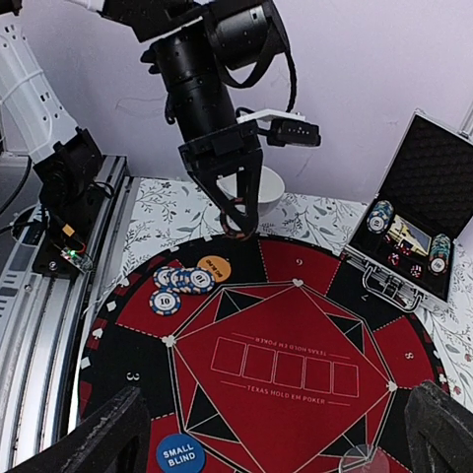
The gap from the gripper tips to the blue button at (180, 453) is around 262 mm.
